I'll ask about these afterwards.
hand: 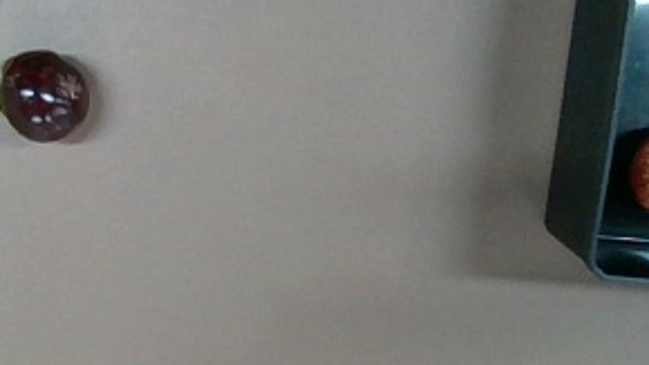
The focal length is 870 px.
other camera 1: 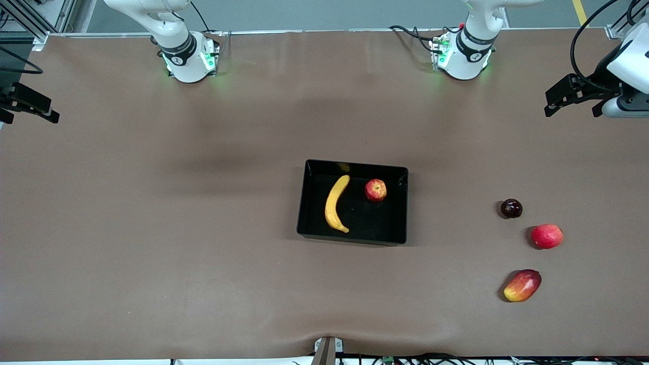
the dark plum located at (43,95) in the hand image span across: 6.2 centimetres.
